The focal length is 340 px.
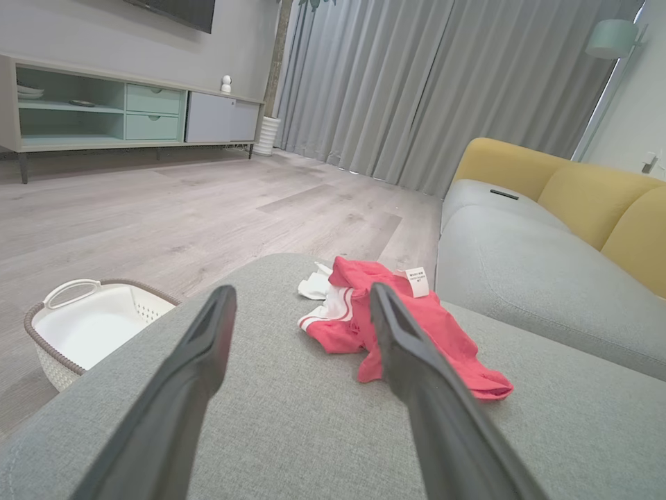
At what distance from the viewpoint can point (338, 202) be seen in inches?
97.43

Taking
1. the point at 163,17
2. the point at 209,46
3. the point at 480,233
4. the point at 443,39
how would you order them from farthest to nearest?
the point at 443,39, the point at 209,46, the point at 163,17, the point at 480,233

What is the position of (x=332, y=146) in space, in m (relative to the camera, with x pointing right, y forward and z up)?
(-0.010, 3.971, 1.192)

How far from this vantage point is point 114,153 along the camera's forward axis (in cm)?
213.5

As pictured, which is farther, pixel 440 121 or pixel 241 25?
pixel 440 121

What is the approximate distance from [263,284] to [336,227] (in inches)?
59.52

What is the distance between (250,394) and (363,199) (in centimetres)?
258.4

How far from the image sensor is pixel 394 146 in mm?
3793

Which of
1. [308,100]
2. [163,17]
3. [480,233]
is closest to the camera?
[480,233]

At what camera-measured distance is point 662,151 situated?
6.434 feet

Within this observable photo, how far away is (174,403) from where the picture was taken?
62mm

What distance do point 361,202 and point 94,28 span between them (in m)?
1.969

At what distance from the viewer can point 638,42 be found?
9.148ft

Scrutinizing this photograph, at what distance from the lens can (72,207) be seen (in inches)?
50.76

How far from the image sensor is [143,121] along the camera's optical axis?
1845mm

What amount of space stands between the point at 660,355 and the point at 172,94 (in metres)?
2.346

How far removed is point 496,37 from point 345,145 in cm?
169.4

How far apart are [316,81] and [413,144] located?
1.271m

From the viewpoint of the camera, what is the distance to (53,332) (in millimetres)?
571

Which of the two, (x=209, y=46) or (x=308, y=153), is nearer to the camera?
(x=209, y=46)

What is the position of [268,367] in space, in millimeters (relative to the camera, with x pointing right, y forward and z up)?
(-58, 299, -107)

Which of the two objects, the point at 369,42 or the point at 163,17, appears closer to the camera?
the point at 163,17

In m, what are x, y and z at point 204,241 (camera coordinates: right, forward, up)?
(-0.521, 1.335, 0.036)
